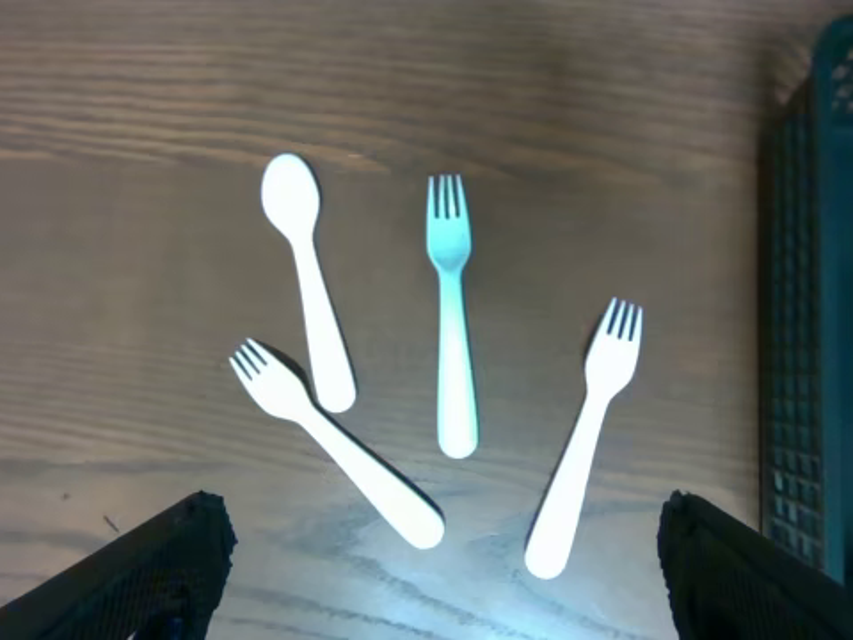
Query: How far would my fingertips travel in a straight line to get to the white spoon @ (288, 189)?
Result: 29.2 cm
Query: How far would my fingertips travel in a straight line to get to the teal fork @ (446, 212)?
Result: 26.2 cm
